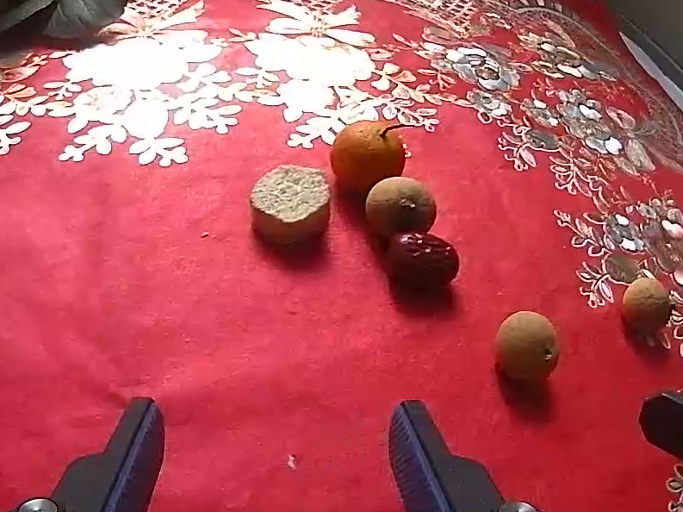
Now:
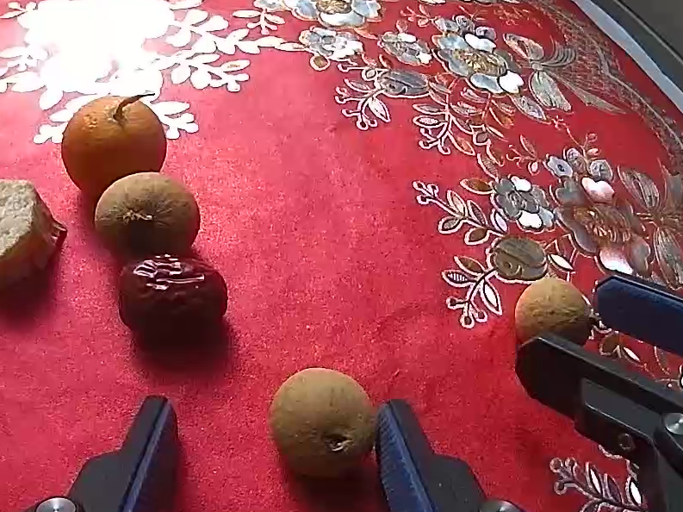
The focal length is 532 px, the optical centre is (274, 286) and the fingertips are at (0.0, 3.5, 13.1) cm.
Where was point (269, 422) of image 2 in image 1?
[490, 345]
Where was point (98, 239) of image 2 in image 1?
[357, 217]
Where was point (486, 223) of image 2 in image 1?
[601, 243]
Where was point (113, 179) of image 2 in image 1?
[380, 178]
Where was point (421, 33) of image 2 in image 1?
[549, 101]
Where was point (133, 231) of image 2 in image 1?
[402, 213]
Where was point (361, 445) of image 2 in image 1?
[551, 357]
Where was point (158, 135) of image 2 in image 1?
[401, 154]
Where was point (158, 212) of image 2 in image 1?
[418, 203]
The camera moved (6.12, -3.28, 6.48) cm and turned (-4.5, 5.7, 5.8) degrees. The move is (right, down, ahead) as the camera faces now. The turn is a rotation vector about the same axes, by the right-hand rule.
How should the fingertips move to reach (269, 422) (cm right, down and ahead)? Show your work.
Same point in image 1: (490, 345)
Lens distortion: too large to triangulate
Estimated depth: about 12.3 cm
Right of the camera = (x - centre x) * depth / focal length = (269 - 274) * 12.3 / 532 = -0.1 cm
Down from the camera = (y - centre y) * depth / focal length = (422 - 286) * 12.3 / 532 = 3.1 cm
From the fingertips = (right, down, depth) - fingertips = (-0.1, 3.1, 12.3) - (0.0, 3.5, 13.1) = (-0.1, -0.4, -0.8) cm
Would closing now pinch that exact spot? yes
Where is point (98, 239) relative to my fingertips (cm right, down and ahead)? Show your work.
Same point in image 1: (357, 217)
Lens distortion: small
Without the rotation = (357, 217) rotated by (4.5, -5.7, -5.8) degrees = (295, 169)
Disparity in x = 295 - 98 = 197 px
Pixels from centre = 295 - 274 = 21 px
Depth = (focal length * move right - pixels from centre * move ahead) / disparity = (532 * 6.12 - 21 * 6.48) / 197 = (3255.84 - 136.08) / 197 = 3119.76 / 197 = 15.8 cm
Right of the camera: about -5.4 cm
Down from the camera: about -1.5 cm
From the fingertips = (right, down, depth) - fingertips = (-5.4, -1.5, 15.8) - (0.0, 3.5, 13.1) = (-5.4, -5.0, 2.7) cm
Would closing now pinch that exact spot? no
